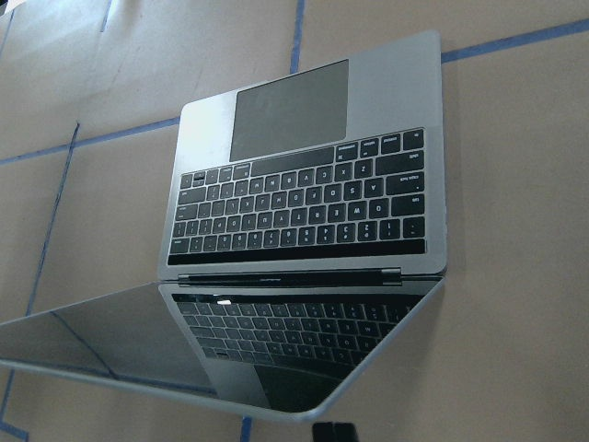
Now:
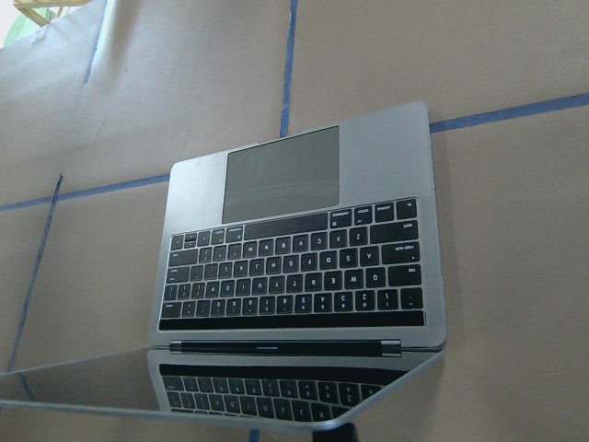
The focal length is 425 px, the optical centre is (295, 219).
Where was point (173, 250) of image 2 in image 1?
[182, 188]
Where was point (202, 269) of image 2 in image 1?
[210, 206]
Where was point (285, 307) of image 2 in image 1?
[289, 239]
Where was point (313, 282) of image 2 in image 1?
[317, 214]
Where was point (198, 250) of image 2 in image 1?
[206, 187]
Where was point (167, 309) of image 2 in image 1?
[175, 245]
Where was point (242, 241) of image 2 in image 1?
[249, 178]
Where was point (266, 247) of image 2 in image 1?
[272, 182]
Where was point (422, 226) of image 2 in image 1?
[428, 157]
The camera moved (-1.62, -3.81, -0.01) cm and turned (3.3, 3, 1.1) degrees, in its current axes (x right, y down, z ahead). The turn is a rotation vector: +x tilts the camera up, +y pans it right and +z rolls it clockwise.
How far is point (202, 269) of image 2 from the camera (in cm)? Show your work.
In image 1: (210, 206)
Lens distortion: small
Without the rotation = (210, 206) rotated by (-3.3, -3, -1.1) degrees = (187, 232)
Parallax in y = 232 - 269 = -37 px
Pixels from centre = 232 - 219 = 13 px
Depth = (focal length * move down - pixels from centre * move ahead) / parallax = (425 * (-3.81) - 13 * (-0.01)) / (-37) = (-1619.25 - (-0.13)) / (-37) = -1619.12 / (-37) = 43.8 cm
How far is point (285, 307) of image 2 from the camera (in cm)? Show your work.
In image 1: (289, 239)
Lens distortion: small
Without the rotation = (289, 239) rotated by (-3.3, -3, -1.1) degrees = (267, 264)
Parallax in y = 264 - 307 = -43 px
Pixels from centre = 264 - 219 = 45 px
Depth = (focal length * move down - pixels from centre * move ahead) / parallax = (425 * (-3.81) - 45 * (-0.01)) / (-43) = (-1619.25 - (-0.45)) / (-43) = -1618.8 / (-43) = 37.6 cm
